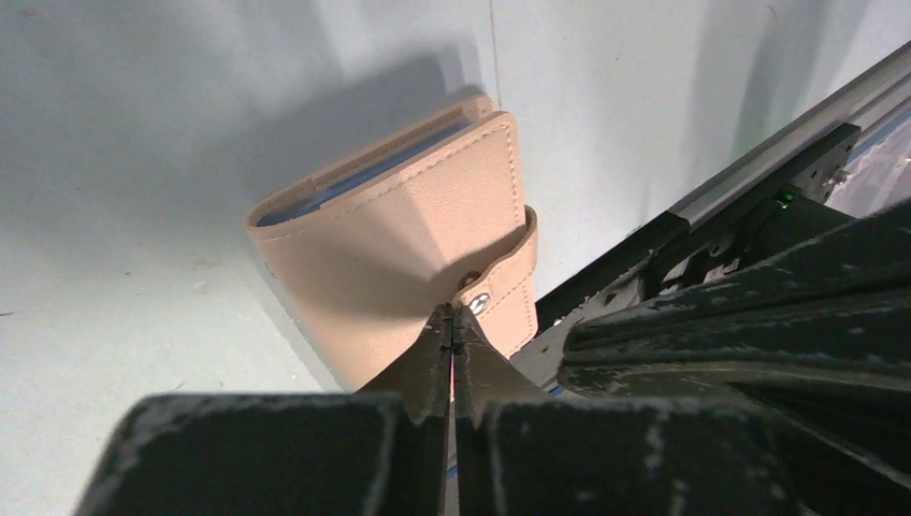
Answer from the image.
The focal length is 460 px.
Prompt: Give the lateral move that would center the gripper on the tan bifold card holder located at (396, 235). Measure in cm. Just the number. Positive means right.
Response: -1.5

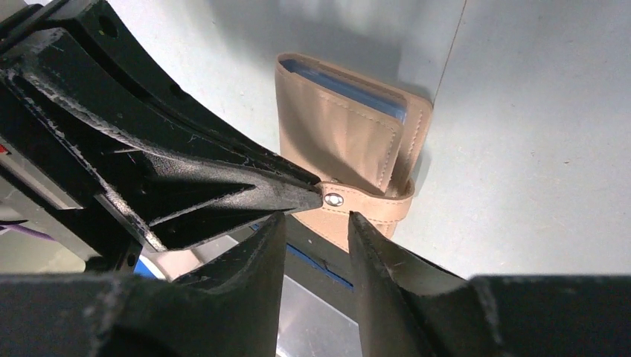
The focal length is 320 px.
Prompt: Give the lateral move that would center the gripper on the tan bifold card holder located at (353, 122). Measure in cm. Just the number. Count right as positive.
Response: 1.7

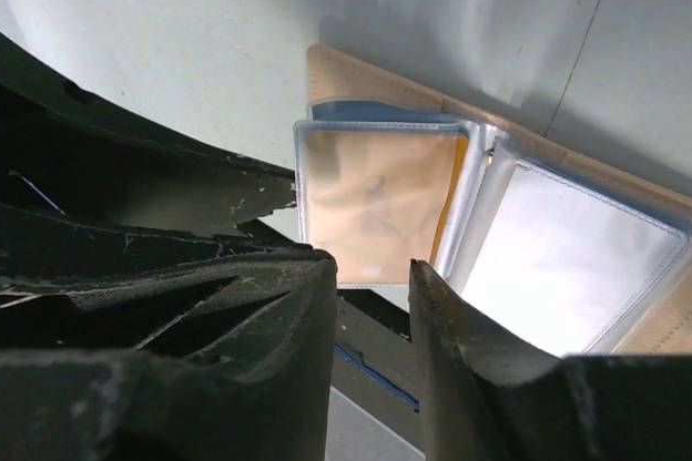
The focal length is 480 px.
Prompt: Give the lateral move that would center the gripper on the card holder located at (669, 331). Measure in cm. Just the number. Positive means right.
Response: 9.9

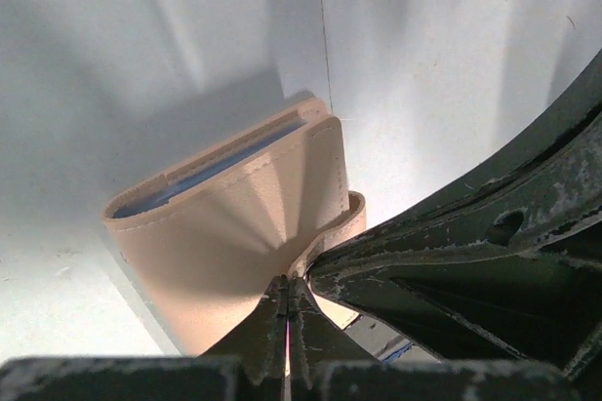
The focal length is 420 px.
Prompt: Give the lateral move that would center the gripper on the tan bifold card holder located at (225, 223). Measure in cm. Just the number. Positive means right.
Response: -1.9

